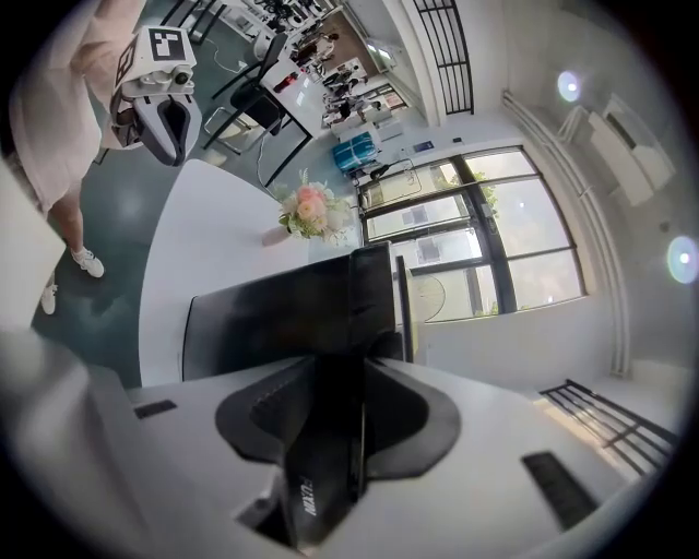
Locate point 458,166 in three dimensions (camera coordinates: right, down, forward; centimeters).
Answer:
(266.0, -245.8, 280.2)

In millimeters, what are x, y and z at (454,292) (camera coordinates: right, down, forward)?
(2080, 282, 2598)

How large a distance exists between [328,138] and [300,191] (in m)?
4.096

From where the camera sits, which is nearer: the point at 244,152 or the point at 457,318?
the point at 244,152

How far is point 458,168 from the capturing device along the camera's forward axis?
110.34 inches

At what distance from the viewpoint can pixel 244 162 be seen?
1288 mm

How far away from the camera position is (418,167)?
332.3 cm

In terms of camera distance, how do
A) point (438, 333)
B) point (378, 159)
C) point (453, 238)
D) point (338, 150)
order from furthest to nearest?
point (378, 159) → point (338, 150) → point (453, 238) → point (438, 333)

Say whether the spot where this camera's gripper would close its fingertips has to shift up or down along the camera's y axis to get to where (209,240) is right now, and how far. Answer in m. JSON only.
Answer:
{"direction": "up", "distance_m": 0.157}

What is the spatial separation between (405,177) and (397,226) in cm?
134.0

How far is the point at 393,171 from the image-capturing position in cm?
356.2

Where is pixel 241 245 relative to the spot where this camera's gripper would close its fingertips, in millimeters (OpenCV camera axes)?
(-317, -158, 395)

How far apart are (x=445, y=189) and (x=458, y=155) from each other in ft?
3.482

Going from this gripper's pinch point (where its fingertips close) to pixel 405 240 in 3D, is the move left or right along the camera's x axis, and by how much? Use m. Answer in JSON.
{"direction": "right", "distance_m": 1.395}

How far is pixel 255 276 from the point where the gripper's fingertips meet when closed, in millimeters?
517

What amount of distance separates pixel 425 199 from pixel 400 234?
3.205 feet

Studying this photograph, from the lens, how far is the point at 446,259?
9.128ft

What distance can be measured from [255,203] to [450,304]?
3.170m

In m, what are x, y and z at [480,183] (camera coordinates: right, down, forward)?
(2.917, -1.916, 2.528)

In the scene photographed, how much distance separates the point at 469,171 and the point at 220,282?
4.486 metres

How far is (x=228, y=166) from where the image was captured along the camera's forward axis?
1.144 m

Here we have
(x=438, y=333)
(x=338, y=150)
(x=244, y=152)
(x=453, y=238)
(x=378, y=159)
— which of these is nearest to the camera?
(x=244, y=152)

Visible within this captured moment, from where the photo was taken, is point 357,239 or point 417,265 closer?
point 417,265

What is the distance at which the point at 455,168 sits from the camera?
282.9cm

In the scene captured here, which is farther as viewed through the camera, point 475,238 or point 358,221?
point 358,221

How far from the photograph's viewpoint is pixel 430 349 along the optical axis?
2.423 metres

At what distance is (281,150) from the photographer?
175.4 centimetres
